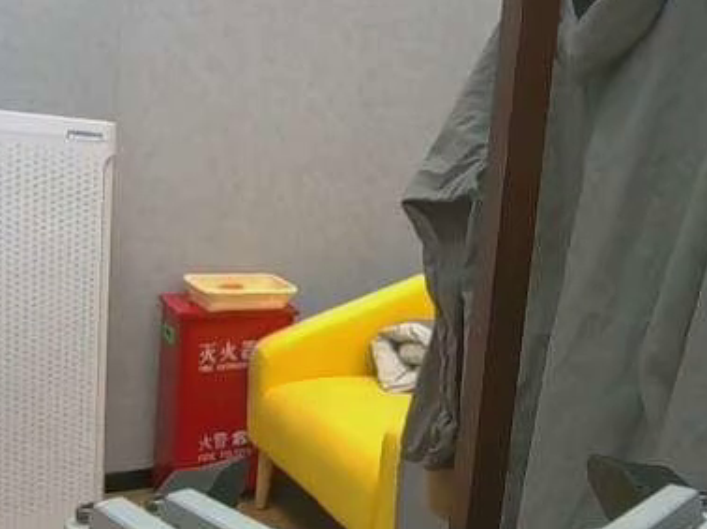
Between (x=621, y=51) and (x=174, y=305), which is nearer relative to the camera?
(x=621, y=51)

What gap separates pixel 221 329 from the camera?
208.8cm

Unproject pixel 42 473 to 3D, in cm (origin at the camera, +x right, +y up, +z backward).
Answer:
(-72.9, -49.3, -172.9)

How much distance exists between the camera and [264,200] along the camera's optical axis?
2.252 m

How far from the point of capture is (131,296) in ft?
6.916

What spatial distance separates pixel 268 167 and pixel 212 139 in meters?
0.189

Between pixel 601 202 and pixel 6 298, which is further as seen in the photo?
pixel 6 298

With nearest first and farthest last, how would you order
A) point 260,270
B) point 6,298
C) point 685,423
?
point 685,423, point 6,298, point 260,270

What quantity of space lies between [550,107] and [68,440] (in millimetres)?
1505

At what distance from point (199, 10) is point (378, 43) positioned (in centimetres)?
57.3

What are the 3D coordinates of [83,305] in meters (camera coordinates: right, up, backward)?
(-0.618, -0.097, -1.710)

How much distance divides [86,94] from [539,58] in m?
1.612

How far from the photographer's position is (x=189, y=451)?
2.105 metres

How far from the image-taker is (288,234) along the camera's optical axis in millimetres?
2308

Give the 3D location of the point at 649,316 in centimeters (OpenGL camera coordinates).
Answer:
(19.7, -3.5, -48.1)

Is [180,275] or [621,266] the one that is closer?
[621,266]

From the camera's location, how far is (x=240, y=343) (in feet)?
6.963

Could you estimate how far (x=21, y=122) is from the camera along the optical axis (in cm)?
158.0

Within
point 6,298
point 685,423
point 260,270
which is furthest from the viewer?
point 260,270

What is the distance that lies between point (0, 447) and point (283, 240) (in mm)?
986

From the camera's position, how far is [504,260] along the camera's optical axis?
636 millimetres

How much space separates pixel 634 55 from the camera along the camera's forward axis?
52.4 centimetres

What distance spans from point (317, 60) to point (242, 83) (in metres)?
0.250
